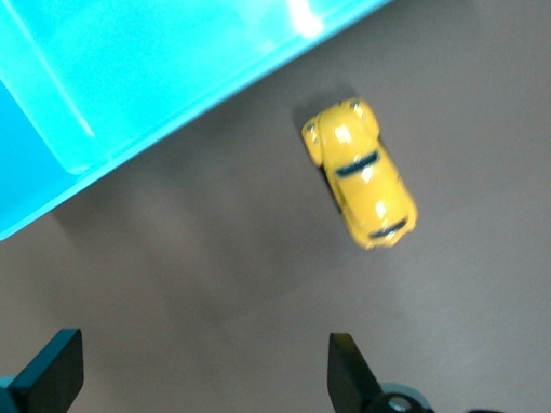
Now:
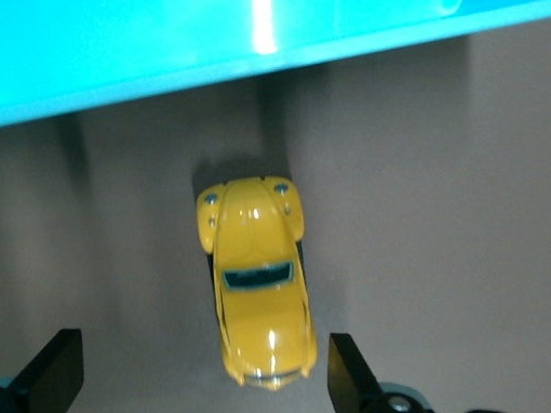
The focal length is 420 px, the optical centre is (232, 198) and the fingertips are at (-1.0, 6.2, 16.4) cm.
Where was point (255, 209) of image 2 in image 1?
[342, 124]
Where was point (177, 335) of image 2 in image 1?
[314, 231]
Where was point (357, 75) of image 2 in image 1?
[384, 11]
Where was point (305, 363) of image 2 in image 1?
[408, 215]
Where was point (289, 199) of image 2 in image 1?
[362, 110]
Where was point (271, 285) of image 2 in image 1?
[368, 167]
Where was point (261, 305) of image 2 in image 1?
[365, 182]
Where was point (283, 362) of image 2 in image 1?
[392, 217]
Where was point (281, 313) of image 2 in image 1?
[380, 183]
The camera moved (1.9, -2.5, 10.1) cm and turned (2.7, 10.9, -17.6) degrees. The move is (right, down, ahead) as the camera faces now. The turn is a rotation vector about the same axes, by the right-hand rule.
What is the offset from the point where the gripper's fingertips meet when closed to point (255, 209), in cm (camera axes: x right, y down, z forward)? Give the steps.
Same point in image 1: (342, 124)
Lens distortion: small
Corrected for the turn = (342, 124) rotated by (-2.7, -10.9, 17.6) degrees = (274, 169)
Shift in y = 169 − 209 = -40 px
Pixels from centre = 169 − 198 = -29 px
Depth = (focal length × move down − pixels from centre × move ahead) ÷ shift = (420 × (-2.5) − (-29) × 10.1) ÷ (-40) = (-1050 − (-292.9)) ÷ (-40) = -757.1 ÷ (-40) = 18.9 cm
Right of the camera = (x − centre x) × depth ÷ focal length = (255 − 232) × 18.9 ÷ 420 = 1.0 cm
Down from the camera = (y − centre y) × depth ÷ focal length = (209 − 198) × 18.9 ÷ 420 = 0.5 cm
From the fingertips = (right, down, depth) − fingertips = (1.0, 0.5, 18.9) − (-1.0, 6.2, 16.4) = (2.0, -5.7, 2.5) cm
Would closing now pinch that exact spot? no
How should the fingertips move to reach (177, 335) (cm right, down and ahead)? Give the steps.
Same point in image 1: (314, 231)
Lens distortion: small
Corrected for the turn = (314, 231) rotated by (-2.7, -10.9, 17.6) degrees = (218, 261)
Shift in y = 261 − 335 = -74 px
Pixels from centre = 261 − 198 = 63 px
Depth = (focal length × move down − pixels from centre × move ahead) ÷ shift = (420 × (-2.5) − 63 × 10.1) ÷ (-74) = (-1050 − 636.3) ÷ (-74) = -1686.3 ÷ (-74) = 22.8 cm
Right of the camera = (x − centre x) × depth ÷ focal length = (177 − 232) × 22.8 ÷ 420 = -3.0 cm
Down from the camera = (y − centre y) × depth ÷ focal length = (335 − 198) × 22.8 ÷ 420 = 7.4 cm
From the fingertips = (right, down, depth) − fingertips = (-3.0, 7.4, 22.8) − (-1.0, 6.2, 16.4) = (-2.0, 1.2, 6.4) cm
Would closing now pinch that exact spot? no
